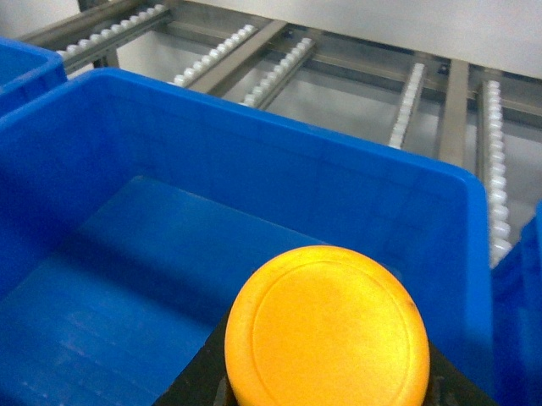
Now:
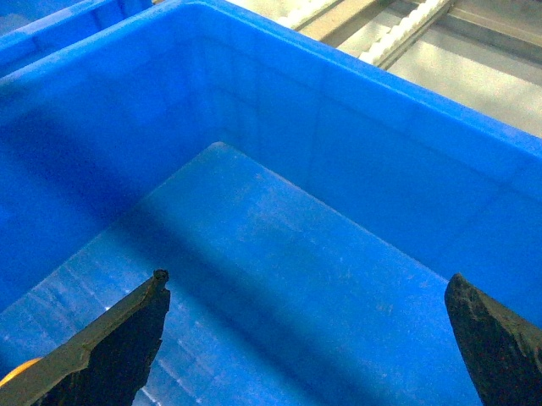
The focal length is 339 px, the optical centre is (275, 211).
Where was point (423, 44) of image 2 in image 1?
[299, 82]
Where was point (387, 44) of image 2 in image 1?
[265, 85]
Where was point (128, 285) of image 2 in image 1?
[77, 294]
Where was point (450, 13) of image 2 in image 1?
[313, 58]
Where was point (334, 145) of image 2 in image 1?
[221, 158]
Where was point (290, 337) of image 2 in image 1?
[214, 302]
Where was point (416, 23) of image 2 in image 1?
[285, 68]
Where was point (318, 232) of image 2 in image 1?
[226, 226]
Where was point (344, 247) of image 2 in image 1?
[246, 233]
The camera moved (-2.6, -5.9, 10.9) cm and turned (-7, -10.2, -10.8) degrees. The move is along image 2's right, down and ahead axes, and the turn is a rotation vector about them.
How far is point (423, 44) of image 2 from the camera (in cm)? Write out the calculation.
Same point in image 1: (299, 82)
Lens distortion: small
With the camera's turn undone = (299, 82) rotated by (7, 10.2, 10.8) degrees = (395, 40)
Parallax in x = 395 - 423 = -28 px
Pixels from centre = 395 - 275 = 120 px
Depth = (focal length * move right - pixels from centre * move ahead) / parallax = (339 * (-2.6) - 120 * 10.9) / (-28) = (-881.4 - 1308) / (-28) = -2189.4 / (-28) = 78.2 cm
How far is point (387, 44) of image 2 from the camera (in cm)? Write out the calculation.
Same point in image 1: (265, 85)
Lens distortion: small
With the camera's turn undone = (265, 85) rotated by (7, 10.2, 10.8) degrees = (356, 39)
Parallax in x = 356 - 387 = -31 px
Pixels from centre = 356 - 275 = 81 px
Depth = (focal length * move right - pixels from centre * move ahead) / parallax = (339 * (-2.6) - 81 * 10.9) / (-31) = (-881.4 - 882.9) / (-31) = -1764.3 / (-31) = 56.9 cm
